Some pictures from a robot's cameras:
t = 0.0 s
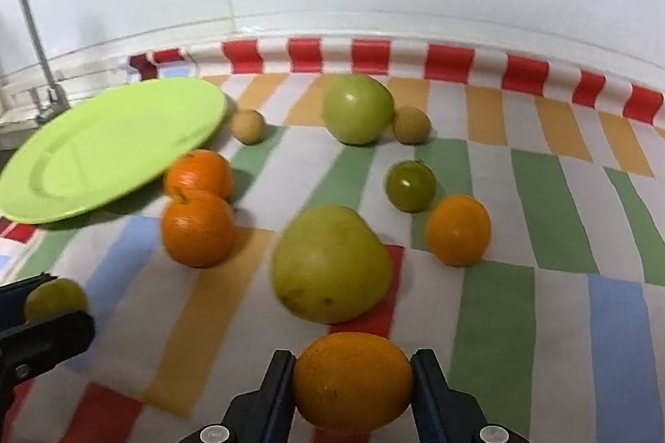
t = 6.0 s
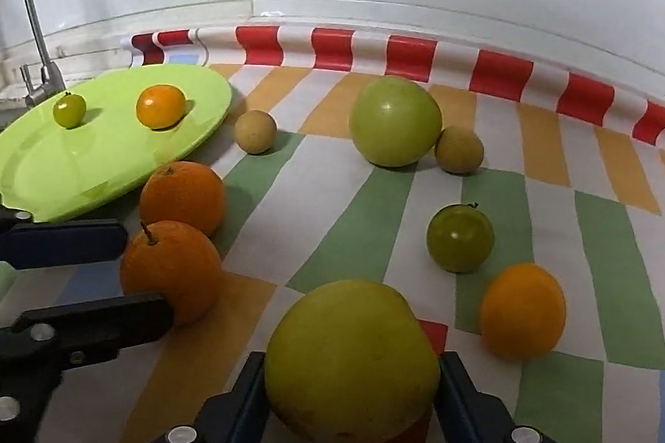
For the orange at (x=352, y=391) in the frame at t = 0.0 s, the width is 3.3 centimetres.
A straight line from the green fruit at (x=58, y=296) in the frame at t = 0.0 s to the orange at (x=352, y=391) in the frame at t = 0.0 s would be 11.6 centimetres long.
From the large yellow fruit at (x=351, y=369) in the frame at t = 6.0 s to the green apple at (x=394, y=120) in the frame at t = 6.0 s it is 13.5 centimetres.
